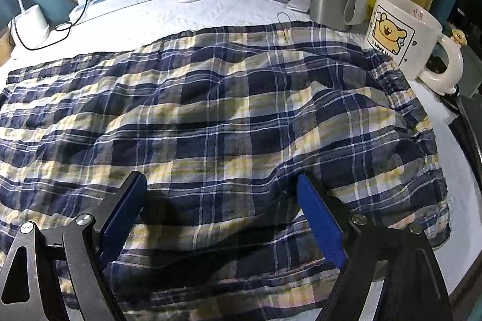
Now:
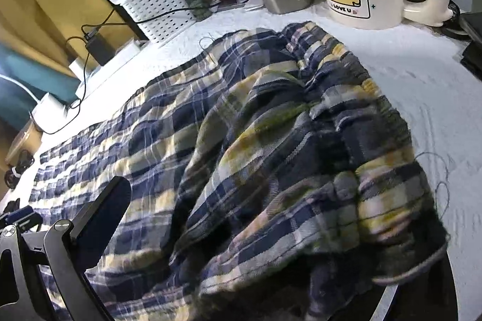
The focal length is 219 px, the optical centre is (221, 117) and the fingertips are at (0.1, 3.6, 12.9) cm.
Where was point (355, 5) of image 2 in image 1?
[393, 52]
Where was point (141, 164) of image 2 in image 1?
[196, 117]
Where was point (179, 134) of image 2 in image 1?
[256, 99]
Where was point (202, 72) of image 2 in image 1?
[268, 43]
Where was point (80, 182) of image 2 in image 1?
[76, 114]
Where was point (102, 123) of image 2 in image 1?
[117, 53]
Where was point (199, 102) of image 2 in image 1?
[281, 75]
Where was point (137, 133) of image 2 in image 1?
[199, 82]
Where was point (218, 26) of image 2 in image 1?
[257, 9]
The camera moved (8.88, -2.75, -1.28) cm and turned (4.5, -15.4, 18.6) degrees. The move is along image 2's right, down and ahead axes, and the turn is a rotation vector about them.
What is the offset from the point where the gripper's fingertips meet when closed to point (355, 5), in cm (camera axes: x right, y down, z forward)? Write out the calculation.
Same point in image 1: (393, 52)
Lens distortion: too large to triangulate
Depth: about 15.3 cm
Right of the camera: about 12.2 cm
Down from the camera: about -10.2 cm
From the fingertips = (right, down, depth) - fingertips = (12.2, -10.2, 15.3) - (0.1, 3.6, 12.9) = (12.1, -13.8, 2.4) cm
If I closed now, would that point be between the fingertips? no
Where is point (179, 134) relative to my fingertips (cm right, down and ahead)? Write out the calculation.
Same point in image 1: (256, 99)
Lens distortion: small
Corrected for the turn = (256, 99) rotated by (-4.5, 15.4, -18.6) degrees = (314, 94)
Shift in x = 314 - 179 = 135 px
Pixels from centre = 314 - 221 = 93 px
Depth = (focal length * move right - pixels from centre * move ahead) / shift = (219 * 8.88 - 93 * (-1.28)) / 135 = (1944.72 - (-119.04)) / 135 = 2063.76 / 135 = 15.3 cm
Right of the camera = (x - centre x) * depth / focal length = (179 - 221) * 15.3 / 219 = -2.9 cm
Down from the camera = (y - centre y) * depth / focal length = (134 - 117) * 15.3 / 219 = 1.2 cm
From the fingertips = (right, down, depth) - fingertips = (-2.9, 1.2, 15.3) - (0.1, 3.6, 12.9) = (-3.0, -2.4, 2.4) cm
If I closed now, would that point be between the fingertips? no
